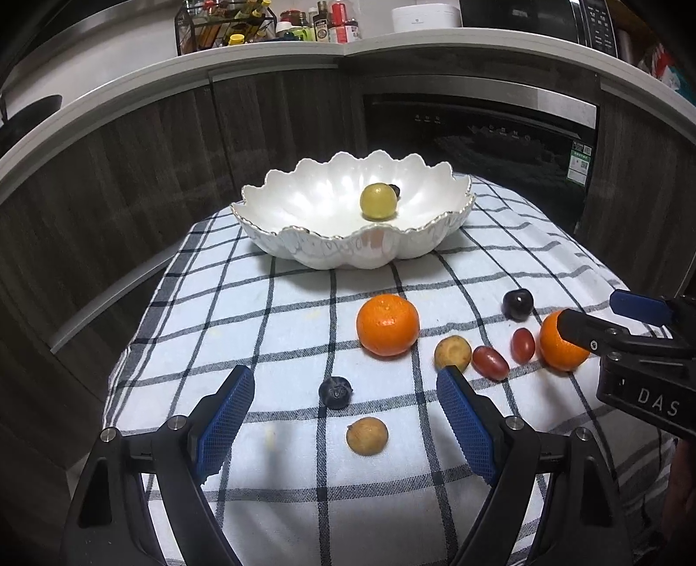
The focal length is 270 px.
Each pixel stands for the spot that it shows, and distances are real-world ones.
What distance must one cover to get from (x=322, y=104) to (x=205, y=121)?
1.040 ft

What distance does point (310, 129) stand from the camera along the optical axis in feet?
2.010

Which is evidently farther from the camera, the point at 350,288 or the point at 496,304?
the point at 350,288

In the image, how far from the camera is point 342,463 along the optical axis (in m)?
0.126

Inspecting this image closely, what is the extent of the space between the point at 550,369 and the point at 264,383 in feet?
0.703

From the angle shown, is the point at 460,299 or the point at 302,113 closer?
the point at 460,299

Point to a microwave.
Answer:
(598,20)

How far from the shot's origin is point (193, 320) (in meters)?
0.231

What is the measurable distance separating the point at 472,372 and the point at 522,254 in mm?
181

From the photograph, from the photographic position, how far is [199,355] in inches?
7.80

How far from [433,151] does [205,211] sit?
1.815ft

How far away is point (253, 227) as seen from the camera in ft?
0.743

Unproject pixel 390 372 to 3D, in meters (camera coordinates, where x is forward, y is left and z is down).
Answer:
(0.176, -0.029, 0.061)

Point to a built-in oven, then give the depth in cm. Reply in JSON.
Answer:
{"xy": [479, 129], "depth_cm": 46.8}

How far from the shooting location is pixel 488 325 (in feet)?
0.648

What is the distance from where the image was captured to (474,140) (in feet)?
1.622

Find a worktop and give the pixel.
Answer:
(435, 46)

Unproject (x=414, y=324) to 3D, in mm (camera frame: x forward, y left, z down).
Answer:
(178, -46, 28)

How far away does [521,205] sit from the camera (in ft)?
1.181

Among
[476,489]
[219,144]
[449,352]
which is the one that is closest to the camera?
[476,489]
